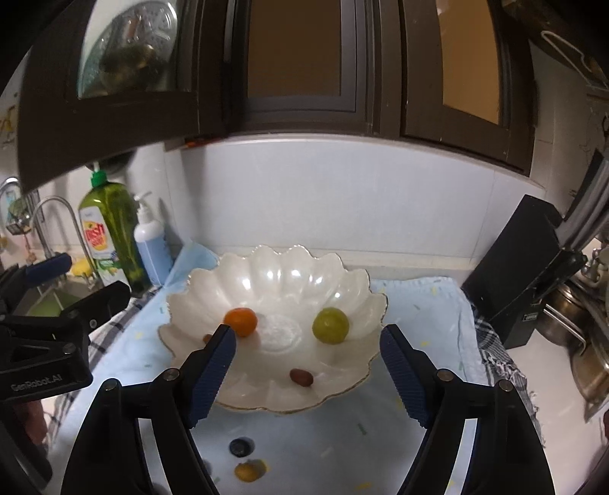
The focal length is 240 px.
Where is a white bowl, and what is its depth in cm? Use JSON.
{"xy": [286, 288], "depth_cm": 38.5}
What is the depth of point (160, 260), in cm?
37.2
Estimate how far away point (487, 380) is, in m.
0.227
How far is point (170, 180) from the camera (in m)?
0.356
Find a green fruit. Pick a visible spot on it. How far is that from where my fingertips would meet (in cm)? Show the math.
Where the fingertips would meet: at (309, 326), depth ≈ 12.9 cm
Green fruit: at (330, 323), depth ≈ 28.2 cm
Ahead = object depth - fingertip depth = 28.2 - 12.9 = 15.3 cm
Right of the fingertips ≈ 2.7 cm
Down from the fingertips ≈ 4.0 cm
Total distance = sqrt(ahead^2 + right^2 + down^2) = sqrt(15.3^2 + 2.7^2 + 4.0^2) = 16.0 cm
